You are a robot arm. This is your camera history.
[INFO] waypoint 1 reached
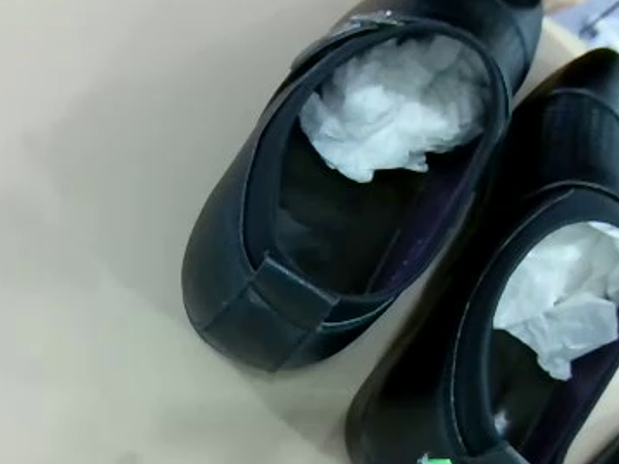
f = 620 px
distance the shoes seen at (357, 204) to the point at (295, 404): 93 millimetres
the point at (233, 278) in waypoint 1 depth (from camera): 188 millimetres
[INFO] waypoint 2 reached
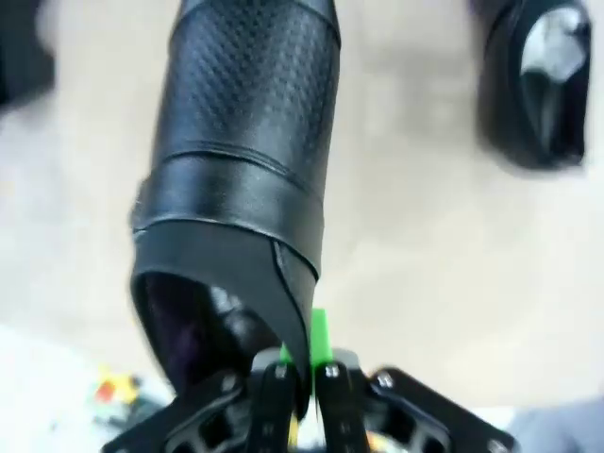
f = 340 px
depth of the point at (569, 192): 249 millimetres
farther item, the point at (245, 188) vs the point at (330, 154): The point at (330, 154)
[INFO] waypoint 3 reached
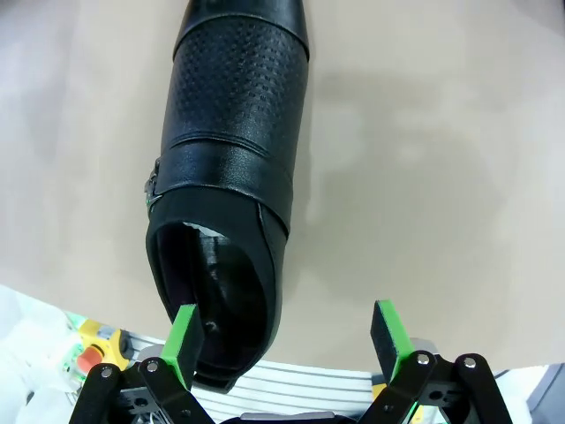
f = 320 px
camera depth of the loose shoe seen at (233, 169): 135 millimetres
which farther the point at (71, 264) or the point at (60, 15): The point at (71, 264)
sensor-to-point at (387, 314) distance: 116 millimetres
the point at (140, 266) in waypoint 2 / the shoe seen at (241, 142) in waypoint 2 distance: 49 millimetres
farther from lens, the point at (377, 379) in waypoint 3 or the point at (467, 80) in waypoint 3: The point at (377, 379) in waypoint 3
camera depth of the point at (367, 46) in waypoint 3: 179 millimetres
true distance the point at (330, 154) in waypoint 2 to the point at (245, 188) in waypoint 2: 181 millimetres
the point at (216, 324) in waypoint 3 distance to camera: 167 millimetres
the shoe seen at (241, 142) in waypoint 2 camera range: 100 millimetres
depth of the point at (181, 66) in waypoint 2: 108 millimetres
